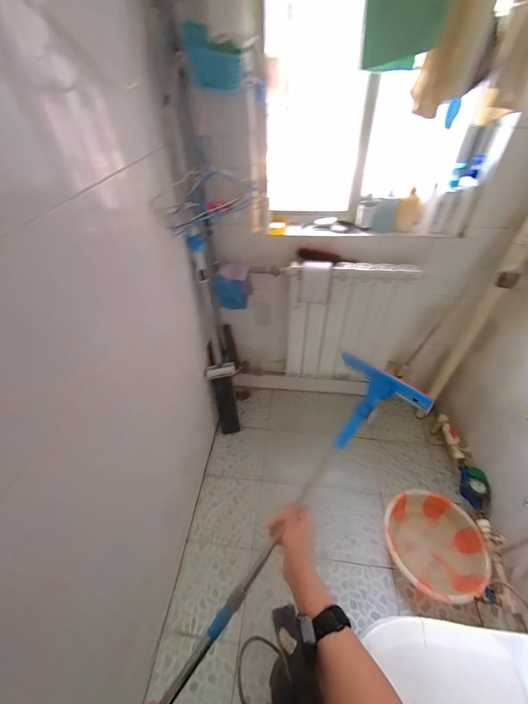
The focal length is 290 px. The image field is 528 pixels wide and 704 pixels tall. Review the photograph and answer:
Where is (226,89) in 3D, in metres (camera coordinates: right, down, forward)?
(-0.112, -0.772, 0.861)

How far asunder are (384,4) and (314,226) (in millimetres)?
613

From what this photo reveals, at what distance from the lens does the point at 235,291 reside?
1.310m

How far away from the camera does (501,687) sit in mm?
711

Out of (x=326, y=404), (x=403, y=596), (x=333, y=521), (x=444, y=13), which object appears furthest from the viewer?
(x=326, y=404)

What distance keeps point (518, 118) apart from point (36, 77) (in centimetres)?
152.3

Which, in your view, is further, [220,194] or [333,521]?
[333,521]

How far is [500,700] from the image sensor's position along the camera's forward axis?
69.8cm

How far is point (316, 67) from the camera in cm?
118.3

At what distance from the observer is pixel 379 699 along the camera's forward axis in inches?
11.77

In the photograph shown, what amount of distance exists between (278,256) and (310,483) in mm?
1162

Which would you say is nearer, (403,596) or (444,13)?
(444,13)

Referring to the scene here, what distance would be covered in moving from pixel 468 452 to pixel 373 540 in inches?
23.94

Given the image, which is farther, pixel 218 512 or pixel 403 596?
pixel 218 512

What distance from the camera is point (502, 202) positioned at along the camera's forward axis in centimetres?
101.5

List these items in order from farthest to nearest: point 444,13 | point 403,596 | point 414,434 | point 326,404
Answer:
point 326,404 > point 414,434 > point 403,596 > point 444,13

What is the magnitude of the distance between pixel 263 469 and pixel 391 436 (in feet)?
2.449

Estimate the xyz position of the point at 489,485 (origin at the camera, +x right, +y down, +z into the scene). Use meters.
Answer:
(0.963, 0.571, 1.248)

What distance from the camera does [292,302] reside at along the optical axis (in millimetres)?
1293

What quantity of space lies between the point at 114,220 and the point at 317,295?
911mm

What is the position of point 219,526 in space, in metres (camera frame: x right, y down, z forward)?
(-0.211, 0.830, 1.395)

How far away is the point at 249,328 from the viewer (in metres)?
1.575

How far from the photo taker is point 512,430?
1151 millimetres
